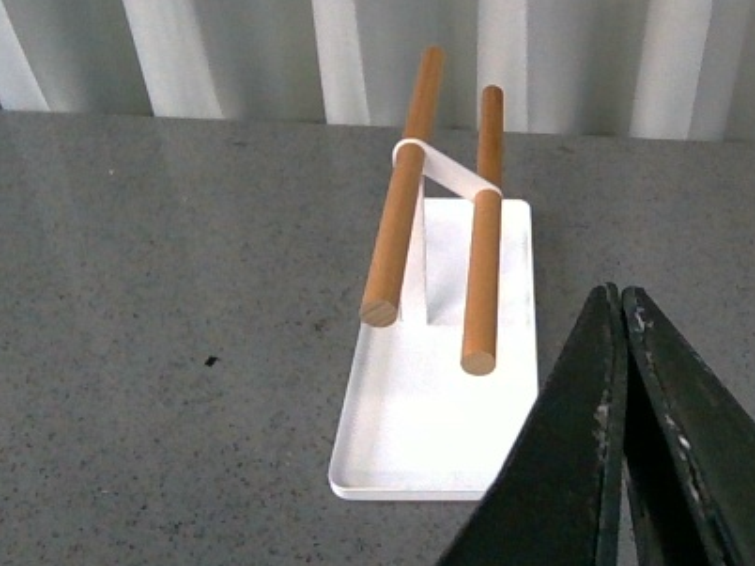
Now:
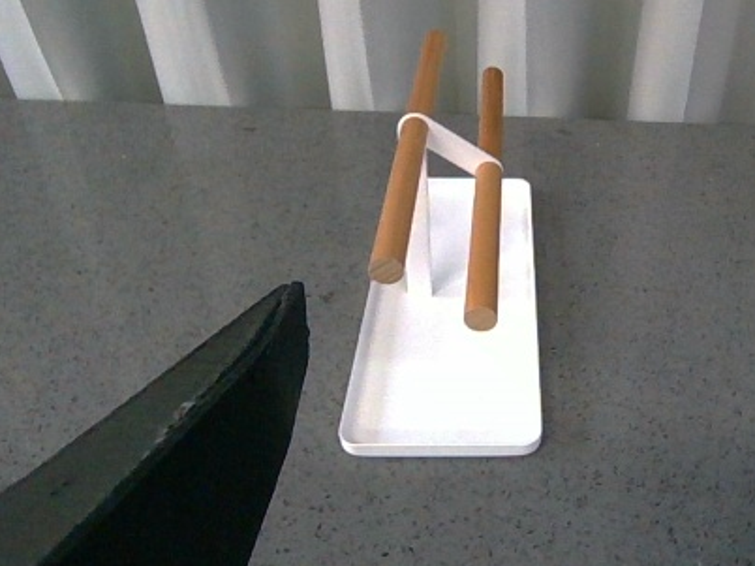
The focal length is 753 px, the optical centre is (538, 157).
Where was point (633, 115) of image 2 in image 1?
[636, 132]
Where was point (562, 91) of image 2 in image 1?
[564, 106]
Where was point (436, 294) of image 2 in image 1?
[432, 322]
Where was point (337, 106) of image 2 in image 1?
[331, 120]
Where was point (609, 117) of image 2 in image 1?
[611, 134]
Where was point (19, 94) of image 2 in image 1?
[5, 105]
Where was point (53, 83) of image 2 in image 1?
[40, 94]
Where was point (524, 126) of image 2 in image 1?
[525, 143]
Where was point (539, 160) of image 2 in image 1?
[540, 179]
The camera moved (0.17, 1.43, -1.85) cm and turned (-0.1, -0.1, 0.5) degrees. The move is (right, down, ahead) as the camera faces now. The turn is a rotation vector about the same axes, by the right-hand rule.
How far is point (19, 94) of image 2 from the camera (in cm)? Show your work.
Match in image 1: (5, 105)
Lens distortion: small
Without the rotation = (5, 105) rotated by (0.1, 0.1, -0.5) degrees = (6, 108)
Shift in y = 108 - 94 = 14 px
Pixels from centre = 108 - 157 = -49 px
Depth = (focal length * move down - pixels from centre * move ahead) / shift = (753 * 1.43 - (-49) * (-1.85)) / 14 = (1076.79 - 90.65) / 14 = 986.14 / 14 = 70.4 cm
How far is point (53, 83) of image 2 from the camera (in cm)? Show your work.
Match in image 1: (40, 94)
Lens distortion: small
Without the rotation = (40, 94) rotated by (0.1, 0.1, -0.5) degrees = (41, 97)
Shift in y = 97 - 83 = 14 px
Pixels from centre = 97 - 157 = -60 px
Depth = (focal length * move down - pixels from centre * move ahead) / shift = (753 * 1.43 - (-60) * (-1.85)) / 14 = (1076.79 - 111) / 14 = 965.79 / 14 = 69.0 cm
